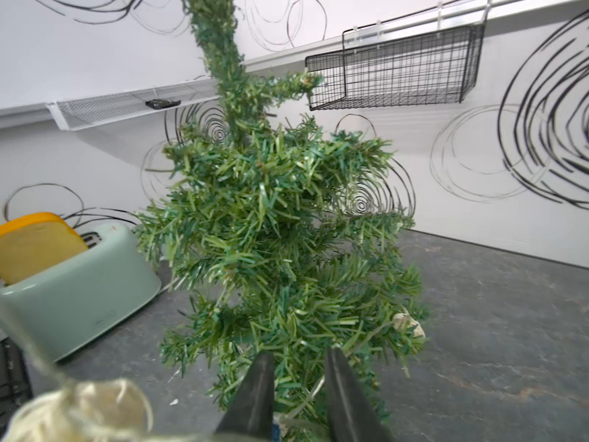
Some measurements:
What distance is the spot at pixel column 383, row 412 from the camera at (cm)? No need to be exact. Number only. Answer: 19
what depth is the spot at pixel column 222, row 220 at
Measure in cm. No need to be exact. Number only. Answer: 17
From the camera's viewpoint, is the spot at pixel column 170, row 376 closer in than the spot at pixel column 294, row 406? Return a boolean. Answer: False
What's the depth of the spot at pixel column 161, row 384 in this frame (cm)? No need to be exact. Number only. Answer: 40
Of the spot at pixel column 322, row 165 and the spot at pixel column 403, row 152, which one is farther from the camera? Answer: spot at pixel column 403, row 152
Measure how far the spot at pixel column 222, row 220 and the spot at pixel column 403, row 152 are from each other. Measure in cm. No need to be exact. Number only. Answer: 57
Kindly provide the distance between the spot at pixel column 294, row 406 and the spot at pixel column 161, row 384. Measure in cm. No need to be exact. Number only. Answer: 35
